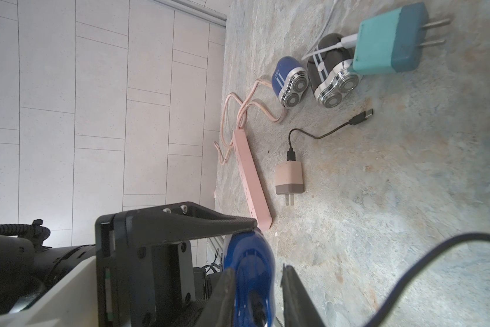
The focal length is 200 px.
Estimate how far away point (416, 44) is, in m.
0.15
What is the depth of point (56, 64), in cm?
57.3
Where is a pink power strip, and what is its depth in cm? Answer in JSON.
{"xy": [260, 212], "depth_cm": 36.3}
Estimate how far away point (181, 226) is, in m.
0.13
